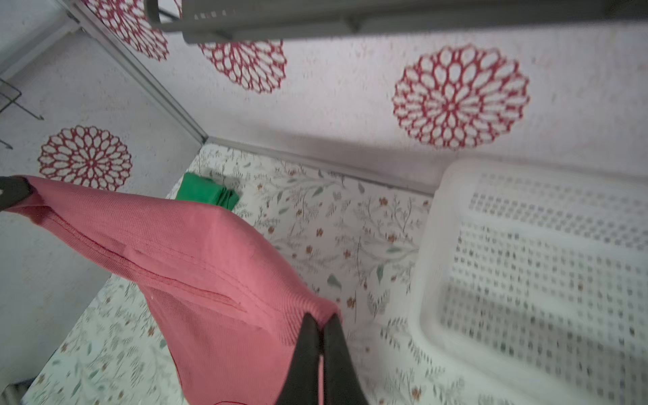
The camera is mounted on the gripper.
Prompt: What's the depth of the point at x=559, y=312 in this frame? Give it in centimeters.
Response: It's about 31 centimeters away.

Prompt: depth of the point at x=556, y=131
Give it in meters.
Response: Roughly 0.29 meters.

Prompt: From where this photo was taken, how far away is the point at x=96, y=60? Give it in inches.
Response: Around 21 inches.

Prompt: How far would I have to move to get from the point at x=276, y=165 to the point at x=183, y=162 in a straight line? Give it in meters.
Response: roughly 0.39 meters

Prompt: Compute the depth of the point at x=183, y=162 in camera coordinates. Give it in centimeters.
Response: Approximately 77 centimeters.

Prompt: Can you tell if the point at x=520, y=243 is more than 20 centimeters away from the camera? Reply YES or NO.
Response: YES

